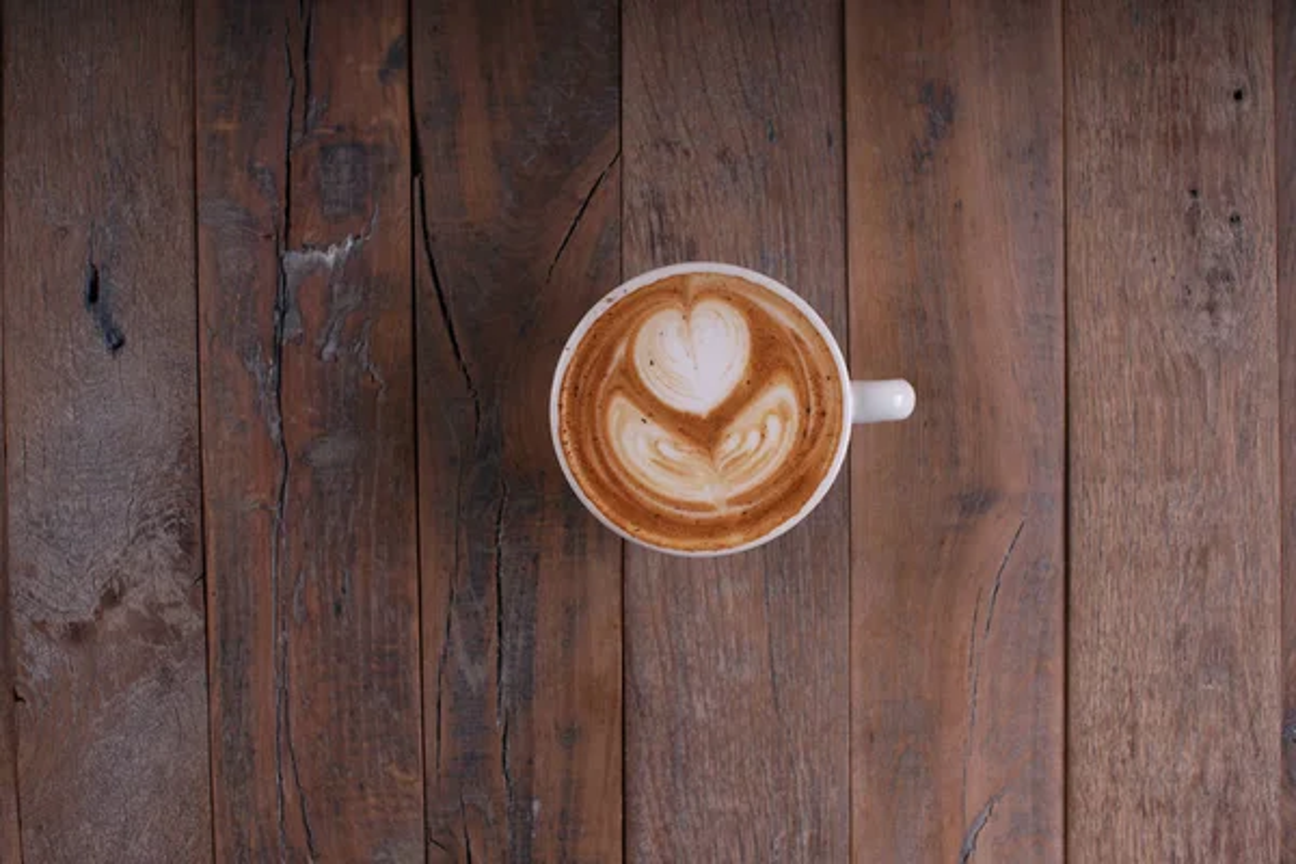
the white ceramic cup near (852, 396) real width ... 9cm
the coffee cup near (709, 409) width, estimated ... 10cm
